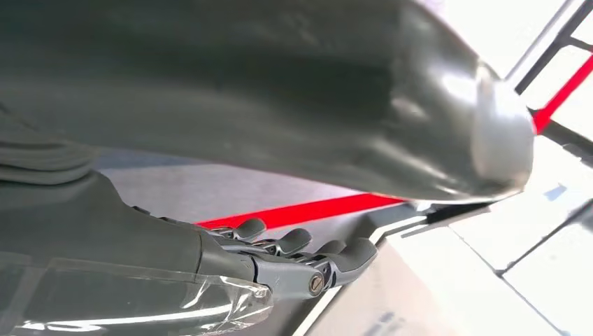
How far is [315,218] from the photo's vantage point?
80.7cm

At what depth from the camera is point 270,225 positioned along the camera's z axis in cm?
73.7
